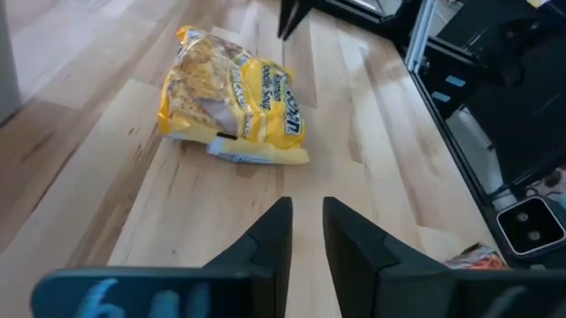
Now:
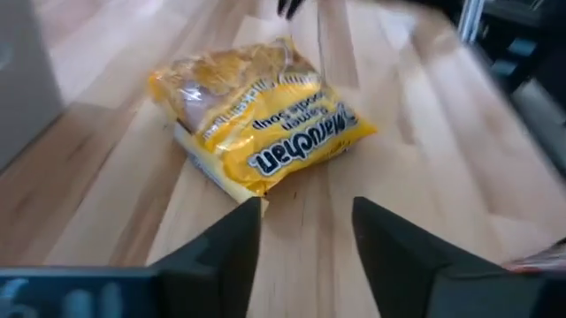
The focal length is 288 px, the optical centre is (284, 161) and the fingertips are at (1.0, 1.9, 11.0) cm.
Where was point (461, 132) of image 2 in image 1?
[400, 154]
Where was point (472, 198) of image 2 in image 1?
[405, 212]
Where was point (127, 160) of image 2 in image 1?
[91, 162]
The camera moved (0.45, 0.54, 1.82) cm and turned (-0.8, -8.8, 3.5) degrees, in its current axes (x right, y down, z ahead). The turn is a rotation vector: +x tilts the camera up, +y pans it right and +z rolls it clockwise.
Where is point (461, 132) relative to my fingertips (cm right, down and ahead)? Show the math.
In image 1: (400, 154)
Lens distortion: small
With the camera's turn undone = (400, 154) rotated by (0.8, 8.8, -3.5) degrees = (454, 140)
Parallax in y = 140 − 132 = 8 px, too small to triangulate
Depth ≈ 27.1 cm
Right of the camera = (x − centre x) × depth / focal length = (461 − 284) × 27.1 / 288 = 16.7 cm
Down from the camera = (y − centre y) × depth / focal length = (132 − 161) × 27.1 / 288 = -2.7 cm
From the fingertips = (right, down, depth) − fingertips = (16.7, -2.7, 27.1) − (1.0, 1.9, 11.0) = (15.7, -4.6, 16.1) cm
Between the fingers? no
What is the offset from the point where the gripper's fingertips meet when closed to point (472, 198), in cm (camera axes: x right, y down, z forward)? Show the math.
In image 1: (405, 212)
Lens distortion: small
With the camera's turn undone = (405, 212) rotated by (0.8, 8.8, -3.5) degrees = (464, 202)
Parallax in x = 464 − 472 = -8 px, too small to triangulate
Depth ≈ 21.8 cm
Right of the camera ≈ 14.4 cm
Down from the camera ≈ 2.8 cm
From the fingertips = (right, down, depth) − fingertips = (14.4, 2.8, 21.8) − (1.0, 1.9, 11.0) = (13.4, 0.9, 10.8) cm
Between the fingers? no
